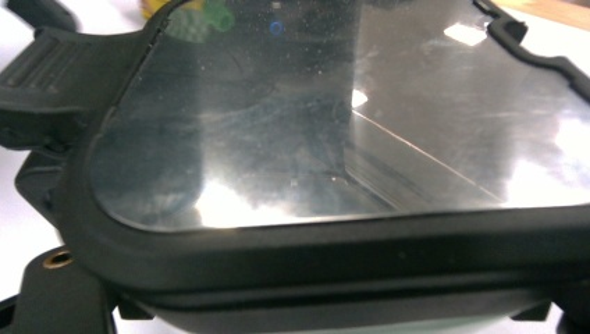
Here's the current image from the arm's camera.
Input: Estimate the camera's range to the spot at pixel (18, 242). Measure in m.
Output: 0.17m.
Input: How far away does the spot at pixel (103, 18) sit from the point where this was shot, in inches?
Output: 14in.
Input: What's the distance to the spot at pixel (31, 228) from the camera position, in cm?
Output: 18cm.
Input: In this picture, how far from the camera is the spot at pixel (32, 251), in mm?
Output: 166mm.
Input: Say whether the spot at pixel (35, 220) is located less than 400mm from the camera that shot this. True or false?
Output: True.
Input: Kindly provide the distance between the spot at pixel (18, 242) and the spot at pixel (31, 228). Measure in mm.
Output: 9mm.
